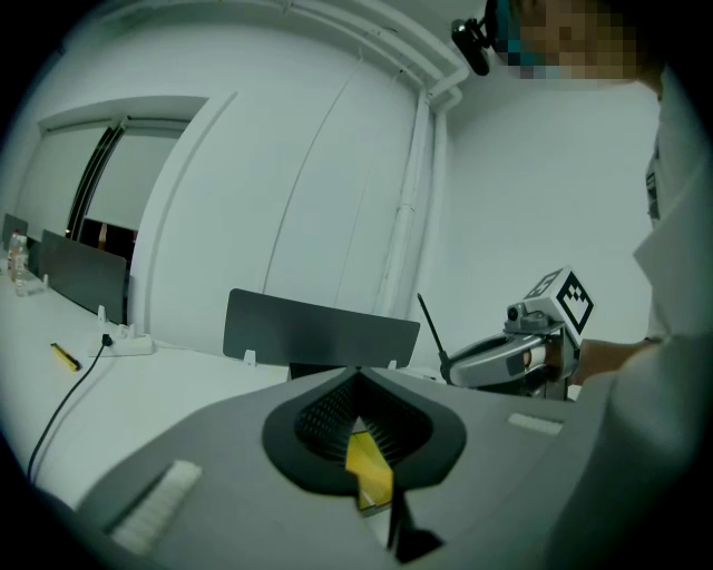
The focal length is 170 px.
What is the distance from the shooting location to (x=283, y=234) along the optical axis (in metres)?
0.625

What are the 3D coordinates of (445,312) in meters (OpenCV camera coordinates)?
(0.535, 0.173, 0.947)

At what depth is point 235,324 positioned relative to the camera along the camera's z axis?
46.5cm

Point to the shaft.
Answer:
(431, 325)

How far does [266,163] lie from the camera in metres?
0.560

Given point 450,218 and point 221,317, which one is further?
point 450,218

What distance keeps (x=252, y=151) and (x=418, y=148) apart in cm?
90.8

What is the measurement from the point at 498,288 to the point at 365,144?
40.55 inches

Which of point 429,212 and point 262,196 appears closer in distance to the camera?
point 262,196

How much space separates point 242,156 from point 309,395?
33.68 inches

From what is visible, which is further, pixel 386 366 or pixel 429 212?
pixel 429 212

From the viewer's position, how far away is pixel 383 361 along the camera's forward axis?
0.730 meters

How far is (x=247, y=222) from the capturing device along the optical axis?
0.558 m

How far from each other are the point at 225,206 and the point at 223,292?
12.97 inches

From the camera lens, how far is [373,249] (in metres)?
0.807

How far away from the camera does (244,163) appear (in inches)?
20.48

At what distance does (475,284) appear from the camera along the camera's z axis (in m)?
0.829

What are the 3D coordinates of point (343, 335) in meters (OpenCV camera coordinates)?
(-0.051, 0.200, 0.631)
